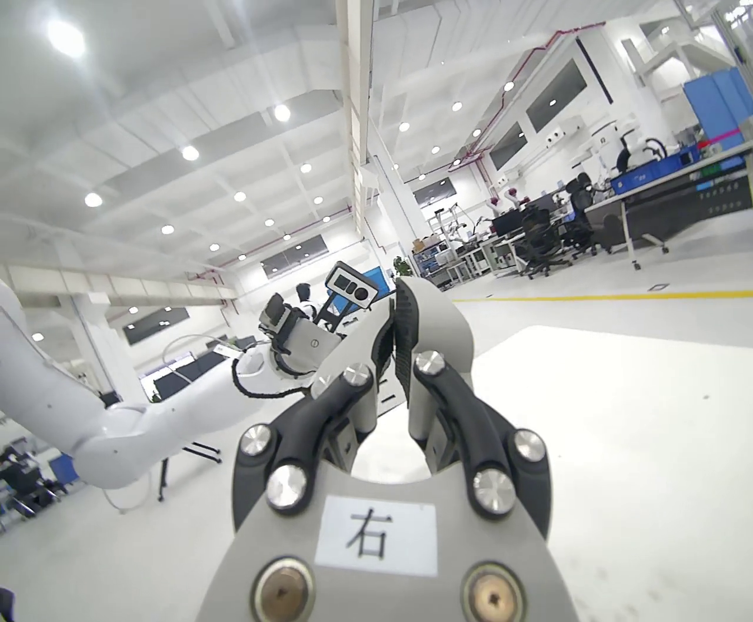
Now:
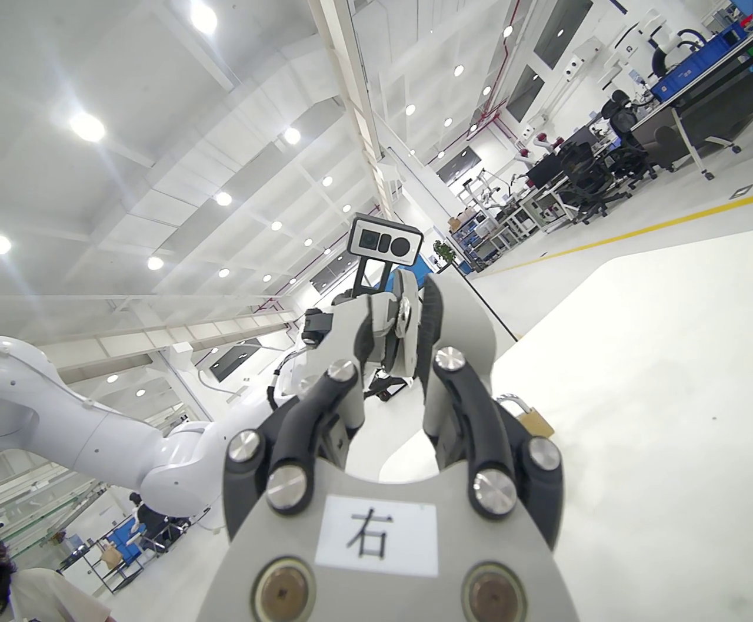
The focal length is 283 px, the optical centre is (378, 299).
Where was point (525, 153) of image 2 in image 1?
[494, 201]
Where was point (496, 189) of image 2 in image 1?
[463, 225]
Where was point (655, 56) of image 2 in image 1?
[622, 153]
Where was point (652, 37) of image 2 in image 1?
[623, 137]
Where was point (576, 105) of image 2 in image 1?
[548, 171]
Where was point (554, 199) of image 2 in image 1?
[509, 250]
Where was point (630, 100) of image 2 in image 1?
[592, 184]
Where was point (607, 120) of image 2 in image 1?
[569, 194]
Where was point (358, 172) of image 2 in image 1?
[339, 169]
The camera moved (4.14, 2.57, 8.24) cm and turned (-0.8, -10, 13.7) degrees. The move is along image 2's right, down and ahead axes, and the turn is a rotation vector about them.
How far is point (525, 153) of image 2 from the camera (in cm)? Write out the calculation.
In image 1: (494, 201)
Lens distortion: small
With the camera's turn undone = (494, 201) rotated by (0.8, 10, -13.7) degrees = (526, 155)
Shift in y = 155 - 153 = 2 px, too small to triangulate
Estimated depth ≈ 543.7 cm
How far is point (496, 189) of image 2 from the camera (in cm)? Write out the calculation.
In image 1: (463, 225)
Lens distortion: small
With the camera's turn undone = (463, 225) rotated by (0.8, 10, -13.7) degrees = (498, 190)
Shift in x = 498 - 496 = 2 px, too small to triangulate
Estimated depth ≈ 555.1 cm
